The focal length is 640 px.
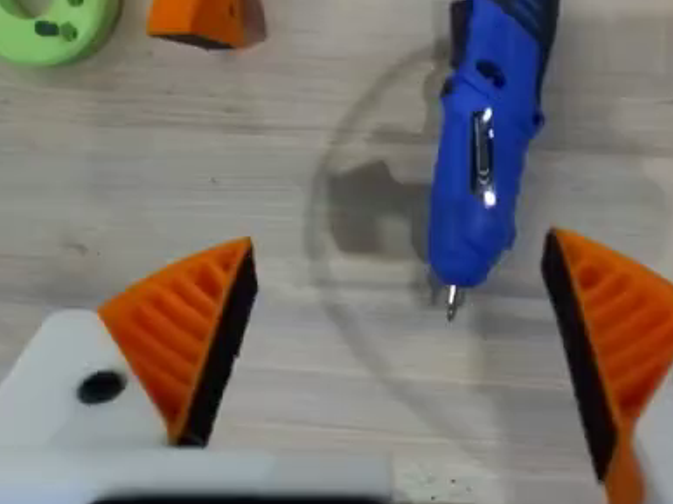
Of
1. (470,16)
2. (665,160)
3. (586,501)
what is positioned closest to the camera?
(470,16)

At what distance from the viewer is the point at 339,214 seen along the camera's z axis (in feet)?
1.24

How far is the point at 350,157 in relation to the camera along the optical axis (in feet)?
1.21

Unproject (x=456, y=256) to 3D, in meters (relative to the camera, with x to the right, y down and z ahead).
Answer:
(0.063, 0.002, 0.331)

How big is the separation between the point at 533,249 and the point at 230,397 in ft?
0.69

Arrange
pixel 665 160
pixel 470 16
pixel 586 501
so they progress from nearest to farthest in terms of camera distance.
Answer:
1. pixel 470 16
2. pixel 665 160
3. pixel 586 501

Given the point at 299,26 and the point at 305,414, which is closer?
the point at 299,26

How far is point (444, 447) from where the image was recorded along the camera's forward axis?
40.6cm

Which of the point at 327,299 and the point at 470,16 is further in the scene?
the point at 327,299

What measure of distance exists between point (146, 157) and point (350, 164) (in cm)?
12.2

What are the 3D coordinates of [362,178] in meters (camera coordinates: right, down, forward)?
(0.016, -0.044, 0.372)

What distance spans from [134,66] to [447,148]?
19.0 cm

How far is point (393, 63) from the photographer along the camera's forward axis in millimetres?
354

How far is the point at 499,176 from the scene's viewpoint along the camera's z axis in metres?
0.32

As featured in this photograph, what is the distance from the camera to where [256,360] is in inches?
16.09

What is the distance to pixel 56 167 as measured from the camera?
15.60 inches

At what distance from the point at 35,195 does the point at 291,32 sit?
18.7cm

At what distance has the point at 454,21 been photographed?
0.33 meters

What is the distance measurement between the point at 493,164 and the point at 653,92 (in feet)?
0.35

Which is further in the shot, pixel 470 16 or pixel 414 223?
pixel 414 223

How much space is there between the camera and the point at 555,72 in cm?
34.3

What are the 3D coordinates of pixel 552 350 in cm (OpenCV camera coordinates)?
(13.1, 6.0, 38.1)

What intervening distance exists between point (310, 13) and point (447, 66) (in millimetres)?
83
